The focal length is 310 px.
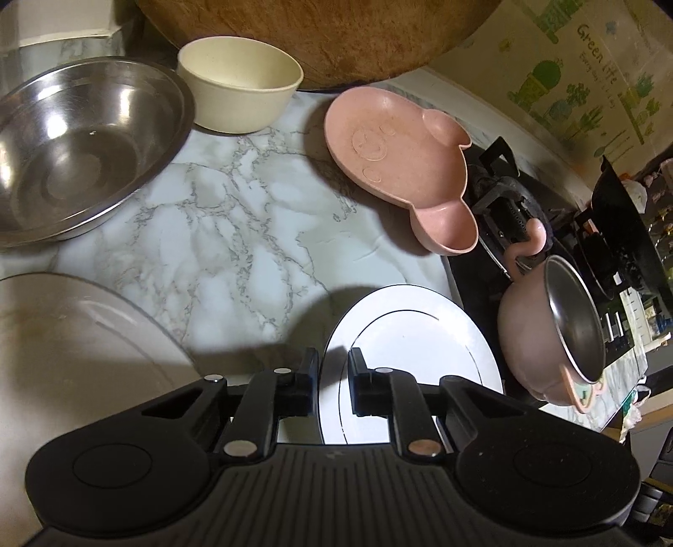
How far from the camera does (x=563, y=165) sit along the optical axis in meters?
0.643

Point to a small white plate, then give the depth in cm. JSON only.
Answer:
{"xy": [412, 349], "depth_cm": 19.5}

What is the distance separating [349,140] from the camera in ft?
1.009

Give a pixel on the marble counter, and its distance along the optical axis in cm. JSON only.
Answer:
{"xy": [236, 236], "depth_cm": 21.2}

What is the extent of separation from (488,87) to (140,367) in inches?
25.45

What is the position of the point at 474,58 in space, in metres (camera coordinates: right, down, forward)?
(0.242, -0.381, 0.401)

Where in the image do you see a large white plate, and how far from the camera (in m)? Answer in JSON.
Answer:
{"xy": [72, 349], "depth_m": 0.118}

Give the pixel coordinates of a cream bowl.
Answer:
(240, 84)

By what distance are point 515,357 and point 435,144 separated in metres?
0.268

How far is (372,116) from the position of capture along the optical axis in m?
0.341

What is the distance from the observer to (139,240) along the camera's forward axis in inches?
7.02

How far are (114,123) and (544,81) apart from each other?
0.700 meters

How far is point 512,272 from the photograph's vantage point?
0.932ft

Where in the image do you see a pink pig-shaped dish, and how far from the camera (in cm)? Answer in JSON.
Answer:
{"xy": [400, 160], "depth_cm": 32.8}

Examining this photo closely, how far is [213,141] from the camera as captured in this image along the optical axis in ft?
0.790

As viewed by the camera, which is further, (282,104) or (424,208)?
(424,208)

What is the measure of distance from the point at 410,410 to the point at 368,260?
0.601 feet

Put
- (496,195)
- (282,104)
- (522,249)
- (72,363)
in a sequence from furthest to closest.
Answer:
(496,195), (522,249), (282,104), (72,363)

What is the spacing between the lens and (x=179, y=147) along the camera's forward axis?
156 millimetres

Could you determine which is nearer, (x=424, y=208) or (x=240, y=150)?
(x=240, y=150)

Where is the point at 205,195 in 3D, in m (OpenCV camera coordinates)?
(-0.095, -0.063, 0.215)

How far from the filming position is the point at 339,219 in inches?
10.24

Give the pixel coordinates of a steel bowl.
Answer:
(76,147)
